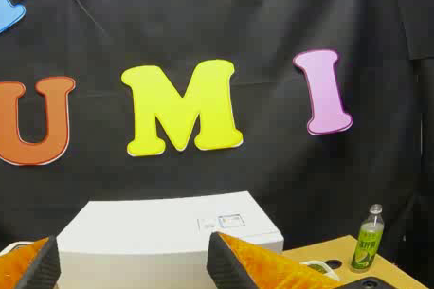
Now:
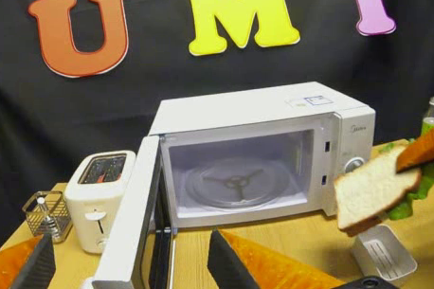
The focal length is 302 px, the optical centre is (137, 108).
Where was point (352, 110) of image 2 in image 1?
[260, 236]
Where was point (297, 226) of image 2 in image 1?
out of view
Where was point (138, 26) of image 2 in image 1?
[81, 121]
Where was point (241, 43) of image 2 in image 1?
[180, 145]
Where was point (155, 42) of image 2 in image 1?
[96, 138]
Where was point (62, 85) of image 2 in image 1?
[5, 170]
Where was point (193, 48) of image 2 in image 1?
[131, 149]
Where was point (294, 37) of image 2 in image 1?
[236, 139]
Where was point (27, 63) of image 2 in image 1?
out of view
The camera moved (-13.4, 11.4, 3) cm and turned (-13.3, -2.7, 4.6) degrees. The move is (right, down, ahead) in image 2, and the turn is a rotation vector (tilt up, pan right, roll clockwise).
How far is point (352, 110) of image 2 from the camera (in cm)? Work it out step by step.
Match in image 1: (260, 236)
Lens distortion: too large to triangulate
Estimated depth ≈ 41.6 cm
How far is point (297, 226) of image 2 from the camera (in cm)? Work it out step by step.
Match in image 1: out of view, so can't triangulate
Estimated depth ≈ 47.3 cm
